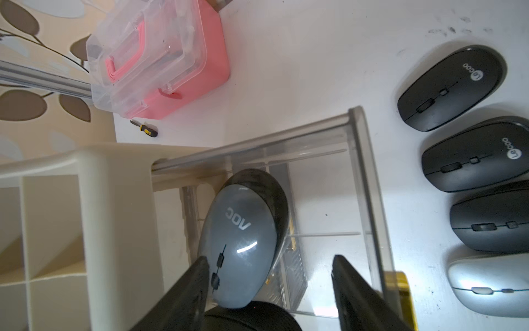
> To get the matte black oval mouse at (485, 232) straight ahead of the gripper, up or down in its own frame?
down
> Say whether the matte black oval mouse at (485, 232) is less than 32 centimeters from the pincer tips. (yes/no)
yes
